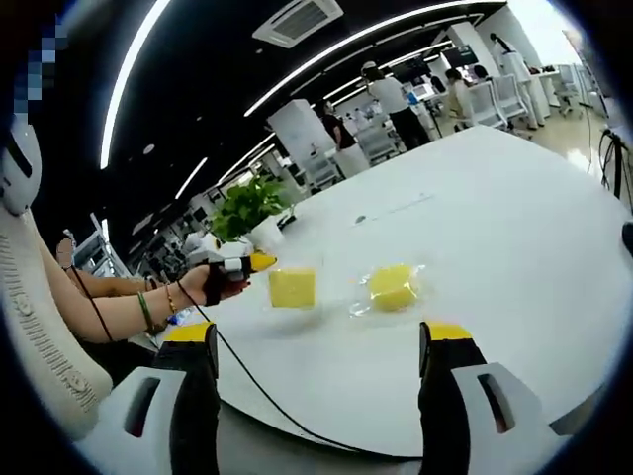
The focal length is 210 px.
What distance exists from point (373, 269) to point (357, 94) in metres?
6.507

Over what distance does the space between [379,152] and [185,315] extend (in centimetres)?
325.6

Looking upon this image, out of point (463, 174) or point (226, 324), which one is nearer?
point (463, 174)

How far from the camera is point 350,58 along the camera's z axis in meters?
4.098

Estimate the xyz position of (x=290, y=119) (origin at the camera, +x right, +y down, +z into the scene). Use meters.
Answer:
(-0.746, -3.105, 5.016)

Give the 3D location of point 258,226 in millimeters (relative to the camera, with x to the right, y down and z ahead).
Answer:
(-249, -33, 855)

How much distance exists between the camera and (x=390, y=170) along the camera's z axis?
901mm

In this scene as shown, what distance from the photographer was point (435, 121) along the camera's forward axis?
279.5 centimetres

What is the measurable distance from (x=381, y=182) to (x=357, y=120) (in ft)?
17.731

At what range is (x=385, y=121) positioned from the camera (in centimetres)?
283.8

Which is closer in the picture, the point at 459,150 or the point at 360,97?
the point at 459,150

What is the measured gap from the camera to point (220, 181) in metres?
5.138

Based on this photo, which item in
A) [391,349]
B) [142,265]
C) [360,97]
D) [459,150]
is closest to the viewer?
[391,349]

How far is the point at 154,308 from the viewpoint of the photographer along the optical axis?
29.1 centimetres

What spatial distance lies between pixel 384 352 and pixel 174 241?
6095mm

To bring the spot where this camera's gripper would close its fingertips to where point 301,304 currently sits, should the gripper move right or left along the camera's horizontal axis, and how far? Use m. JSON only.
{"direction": "left", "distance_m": 0.043}

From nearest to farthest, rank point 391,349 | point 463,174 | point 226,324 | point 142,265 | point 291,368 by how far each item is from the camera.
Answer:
point 391,349, point 291,368, point 463,174, point 226,324, point 142,265

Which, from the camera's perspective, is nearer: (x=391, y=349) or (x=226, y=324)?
(x=391, y=349)

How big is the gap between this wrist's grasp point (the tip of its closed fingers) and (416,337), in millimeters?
191

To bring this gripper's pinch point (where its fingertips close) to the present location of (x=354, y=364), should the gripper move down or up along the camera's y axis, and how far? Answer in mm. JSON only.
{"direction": "down", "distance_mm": 137}

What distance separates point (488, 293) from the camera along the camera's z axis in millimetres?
215

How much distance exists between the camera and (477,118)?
58.44 inches

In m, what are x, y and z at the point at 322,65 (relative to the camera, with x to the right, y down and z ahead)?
(0.127, -4.231, 4.001)

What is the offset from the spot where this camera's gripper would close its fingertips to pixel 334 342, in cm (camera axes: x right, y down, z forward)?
(1.7, 12.9, 19.1)

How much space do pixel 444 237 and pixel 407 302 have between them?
0.547 feet

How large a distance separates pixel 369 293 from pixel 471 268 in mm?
192

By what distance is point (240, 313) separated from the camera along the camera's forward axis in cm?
58.8
